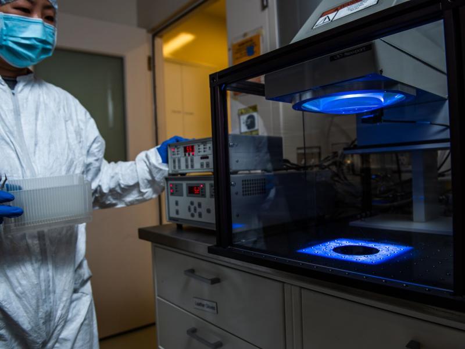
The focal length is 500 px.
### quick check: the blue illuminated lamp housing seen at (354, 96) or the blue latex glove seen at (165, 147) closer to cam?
The blue illuminated lamp housing

